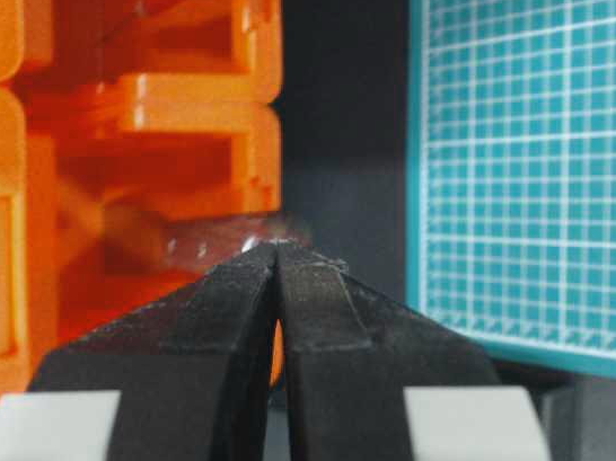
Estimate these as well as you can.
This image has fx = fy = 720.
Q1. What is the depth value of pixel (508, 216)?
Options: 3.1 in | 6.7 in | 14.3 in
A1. 14.3 in

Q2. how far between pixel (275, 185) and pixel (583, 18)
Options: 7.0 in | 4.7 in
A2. 7.0 in

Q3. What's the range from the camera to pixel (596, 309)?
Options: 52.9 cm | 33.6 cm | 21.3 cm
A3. 33.6 cm

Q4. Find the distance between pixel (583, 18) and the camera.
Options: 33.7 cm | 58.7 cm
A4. 33.7 cm

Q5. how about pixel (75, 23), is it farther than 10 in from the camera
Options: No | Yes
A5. Yes

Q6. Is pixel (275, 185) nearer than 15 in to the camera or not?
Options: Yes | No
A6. Yes

